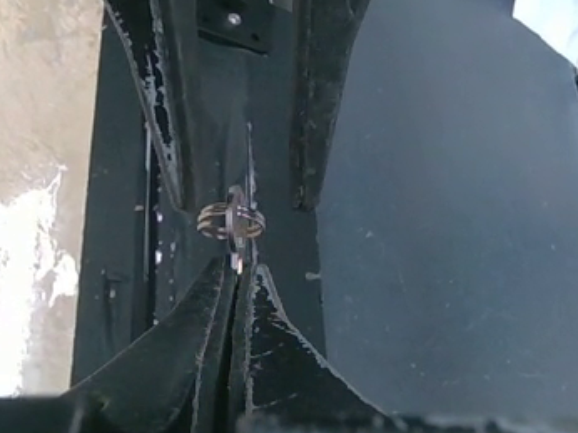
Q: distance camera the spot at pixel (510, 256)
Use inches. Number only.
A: 21.6
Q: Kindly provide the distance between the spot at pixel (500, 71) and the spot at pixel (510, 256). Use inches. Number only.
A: 8.3
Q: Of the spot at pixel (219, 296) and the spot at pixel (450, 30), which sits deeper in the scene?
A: spot at pixel (450, 30)
